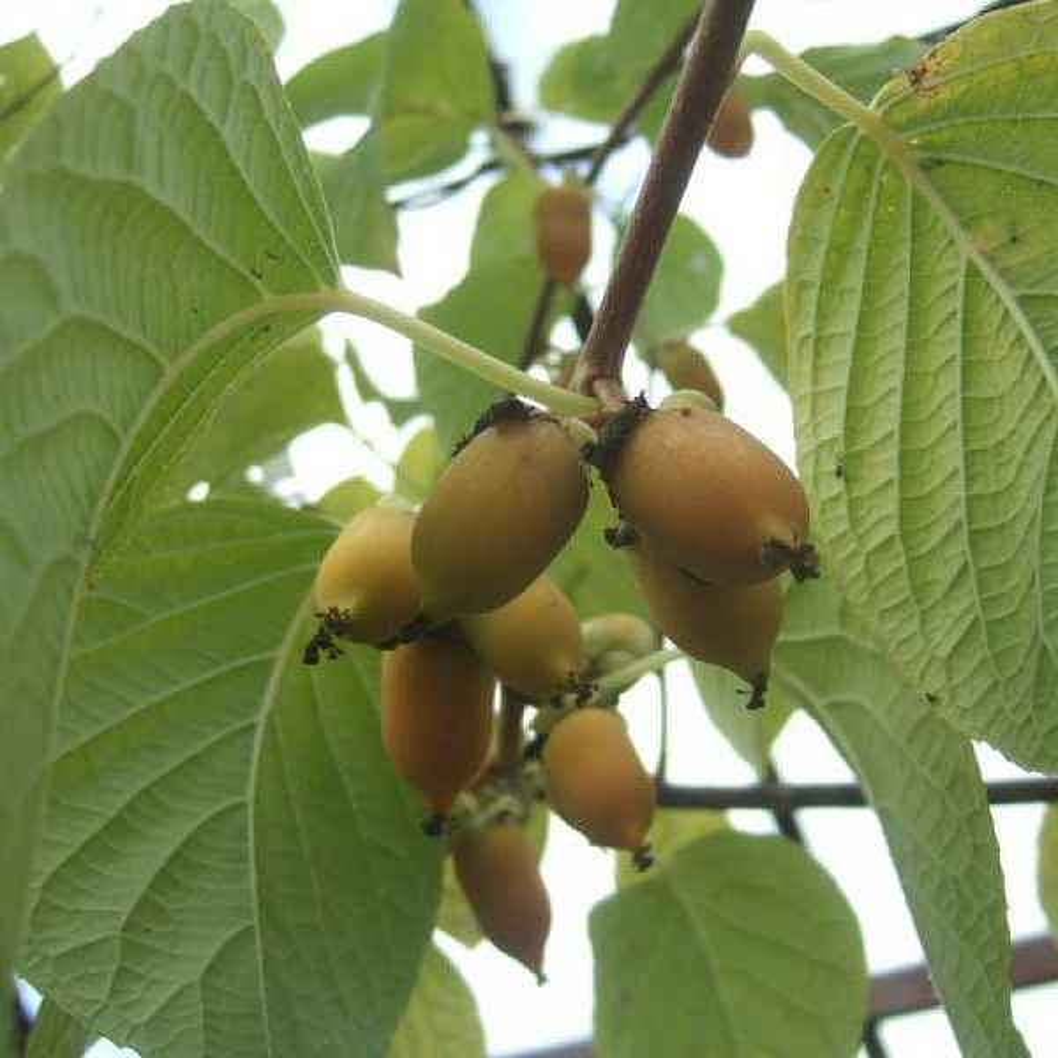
> Any idea how wide the small unripe fruit near (707, 496) is?
approximately 1.5 cm
> Any idea how wide the cluster of fruit near (533, 635) is?
approximately 5.3 cm
> Need to know how long the small unripe fruit near (707, 496) is before moving on.
approximately 2.6 cm
